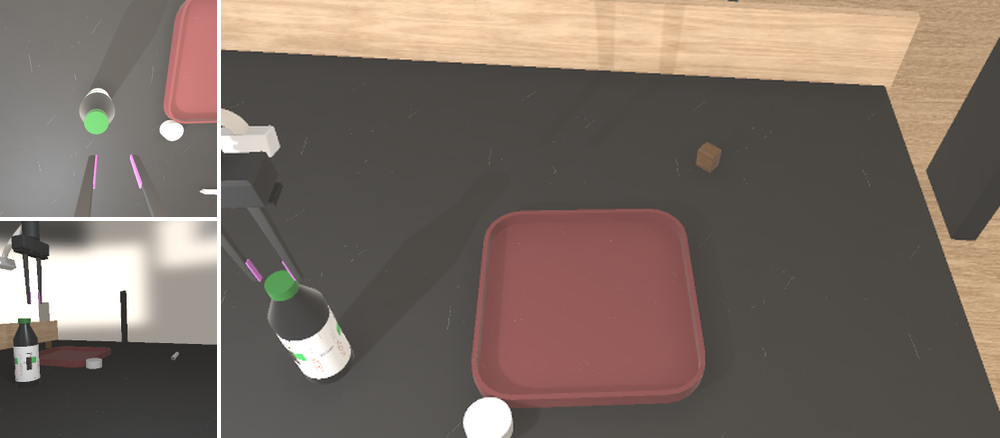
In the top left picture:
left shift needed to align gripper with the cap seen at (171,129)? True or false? False.
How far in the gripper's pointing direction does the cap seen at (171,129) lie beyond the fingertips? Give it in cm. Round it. 18 cm.
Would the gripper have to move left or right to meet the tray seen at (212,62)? Right.
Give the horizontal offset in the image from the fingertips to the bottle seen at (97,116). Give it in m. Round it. Left by 0.02 m.
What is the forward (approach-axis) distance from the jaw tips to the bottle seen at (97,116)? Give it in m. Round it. 0.04 m.
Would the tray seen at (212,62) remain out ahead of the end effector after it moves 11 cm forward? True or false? True.
